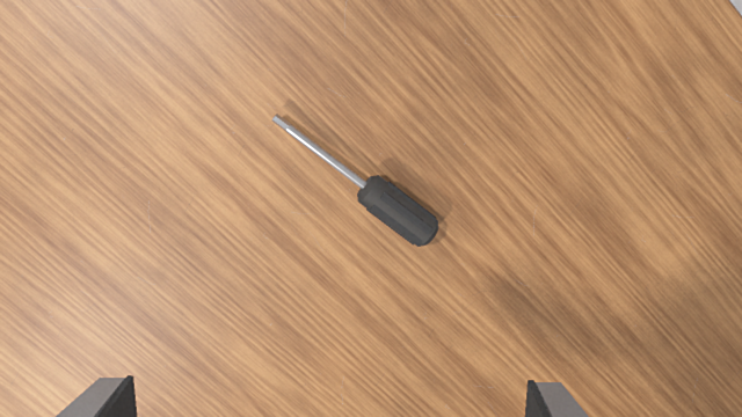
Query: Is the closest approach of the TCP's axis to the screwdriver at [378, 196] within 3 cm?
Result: Yes
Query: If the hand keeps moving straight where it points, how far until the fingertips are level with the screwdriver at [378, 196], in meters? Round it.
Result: 0.24 m from the fingertips.
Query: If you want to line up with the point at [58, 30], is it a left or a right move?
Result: My answer: left.
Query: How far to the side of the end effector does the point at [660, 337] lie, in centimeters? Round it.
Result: 20 cm right, roughly.
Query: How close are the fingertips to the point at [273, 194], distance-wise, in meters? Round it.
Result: It measures 0.26 m.
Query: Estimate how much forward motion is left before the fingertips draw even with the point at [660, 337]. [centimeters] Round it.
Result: 27 cm more.
